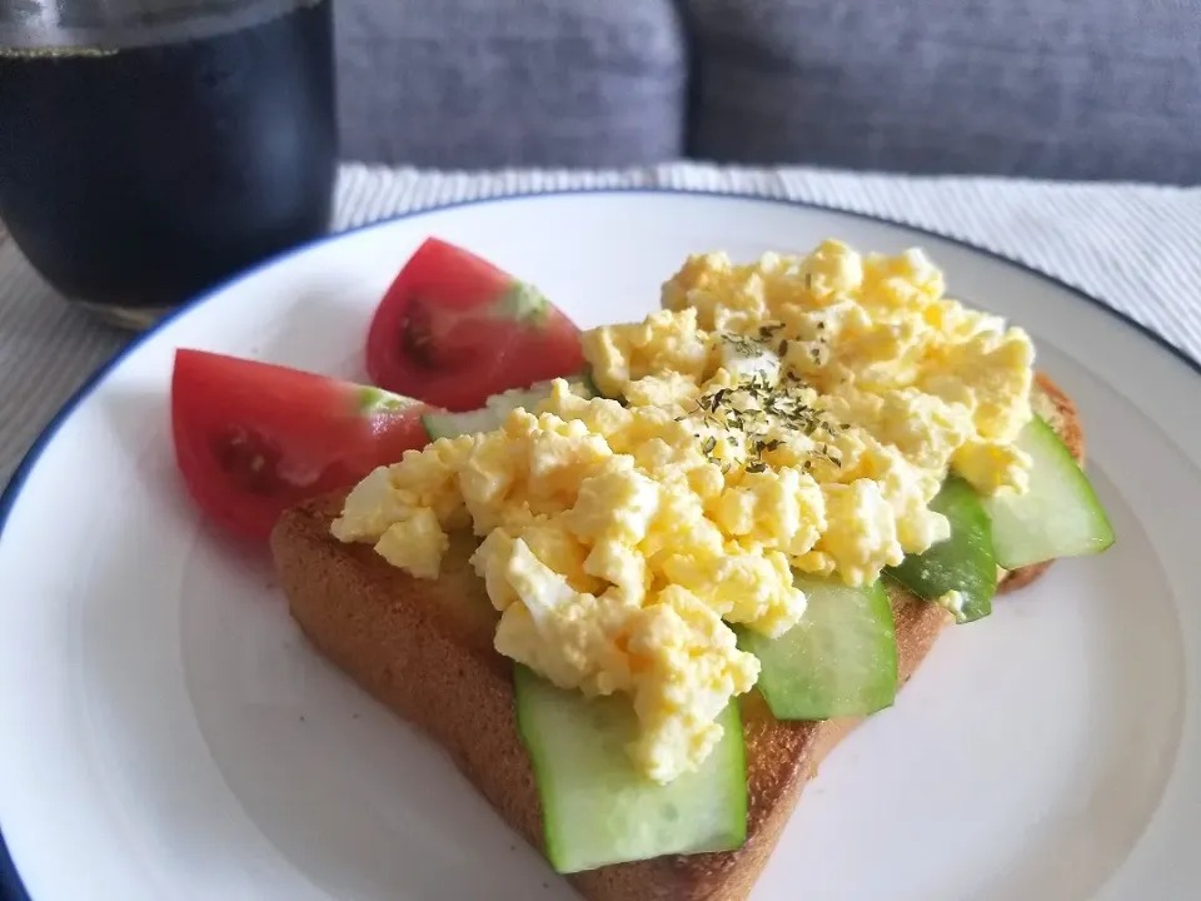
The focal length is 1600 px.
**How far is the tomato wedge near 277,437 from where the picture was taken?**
29.7 cm

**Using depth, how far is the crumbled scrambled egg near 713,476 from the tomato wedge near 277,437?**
9.2 cm

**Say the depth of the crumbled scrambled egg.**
24.7 cm

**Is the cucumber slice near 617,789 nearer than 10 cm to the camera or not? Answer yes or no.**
no

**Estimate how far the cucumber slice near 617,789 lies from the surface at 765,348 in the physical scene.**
9.1 cm

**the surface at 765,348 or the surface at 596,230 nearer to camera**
the surface at 765,348

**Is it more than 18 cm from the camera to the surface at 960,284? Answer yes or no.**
yes

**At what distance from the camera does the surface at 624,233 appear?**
36.8 cm

